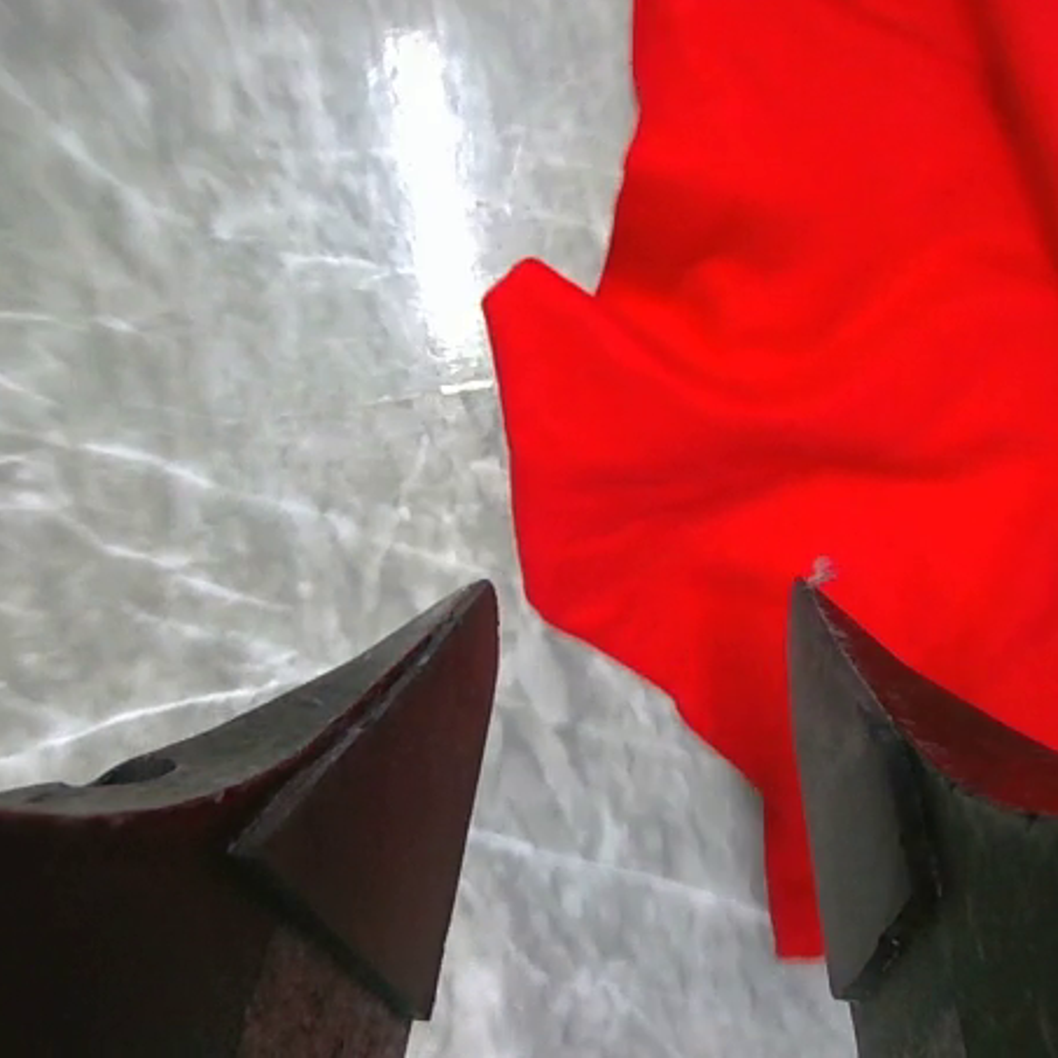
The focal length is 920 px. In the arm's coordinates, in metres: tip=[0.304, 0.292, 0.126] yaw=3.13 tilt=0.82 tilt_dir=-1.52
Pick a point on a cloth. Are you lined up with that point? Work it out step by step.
Cloth: pixel (991, 311)
Going straight down, the gripper lands at: (678, 540)
Gap right in the image ≈ 0.082 m
Gap up in the image ≈ 0.062 m
Image right, in the arm's axes = (cos(yaw), sin(yaw)) = (cos(3.13), sin(3.13)) = (-1.000, 0.012)
Image up, in the arm's axes = (-sin(yaw), cos(yaw)) = (-0.012, -1.000)
Move = gap right × image right + gap up × image up = 0.082 × (-1.000, 0.012) + 0.062 × (-0.012, -1.000) = (-0.083, -0.061) m
Target = tip + move = (0.304, 0.292) + (-0.083, -0.061) = (0.221, 0.231) m
Length of the move = √((-0.083)² + (-0.061)²) = 0.103 m
Lined up (within 0.02 m)? 0.103 ≥ 0.02, so no
